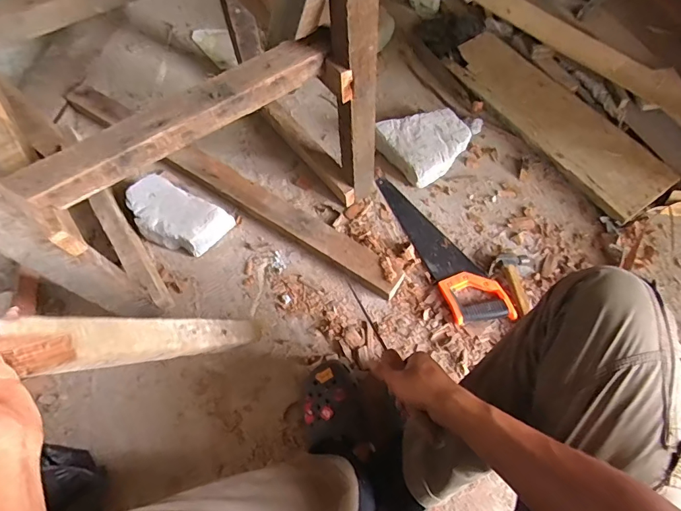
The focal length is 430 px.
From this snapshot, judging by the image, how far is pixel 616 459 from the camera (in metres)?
0.398

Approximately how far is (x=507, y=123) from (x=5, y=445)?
42.15 inches

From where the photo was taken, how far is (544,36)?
1166mm

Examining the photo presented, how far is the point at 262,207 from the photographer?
0.953 m

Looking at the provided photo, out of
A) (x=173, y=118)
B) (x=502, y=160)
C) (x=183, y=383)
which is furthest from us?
(x=502, y=160)

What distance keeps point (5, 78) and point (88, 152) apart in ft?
2.887

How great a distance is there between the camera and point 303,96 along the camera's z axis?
1.180 meters

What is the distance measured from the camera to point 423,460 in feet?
2.010

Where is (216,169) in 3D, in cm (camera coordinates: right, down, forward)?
(-27.5, -19.3, 100.5)

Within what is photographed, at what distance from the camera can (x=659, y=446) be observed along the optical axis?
15.33 inches

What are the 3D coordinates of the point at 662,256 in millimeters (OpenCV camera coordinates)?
(714, 2, 888)

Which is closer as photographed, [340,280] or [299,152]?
[340,280]

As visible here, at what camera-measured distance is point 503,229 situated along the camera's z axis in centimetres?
94.6

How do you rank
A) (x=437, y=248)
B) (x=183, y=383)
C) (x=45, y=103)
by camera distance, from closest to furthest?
(x=183, y=383)
(x=437, y=248)
(x=45, y=103)

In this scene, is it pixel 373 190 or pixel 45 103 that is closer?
pixel 373 190

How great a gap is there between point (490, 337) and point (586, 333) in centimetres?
39.7

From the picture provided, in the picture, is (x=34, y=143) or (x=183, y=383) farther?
(x=34, y=143)

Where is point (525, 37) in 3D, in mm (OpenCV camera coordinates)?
(513, -604, 1149)

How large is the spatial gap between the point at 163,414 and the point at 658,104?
1.288 metres

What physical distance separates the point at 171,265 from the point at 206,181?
19.9cm

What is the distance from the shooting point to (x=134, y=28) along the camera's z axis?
1.319 meters

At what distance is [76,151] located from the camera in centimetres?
63.1

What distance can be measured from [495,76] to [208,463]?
42.40 inches
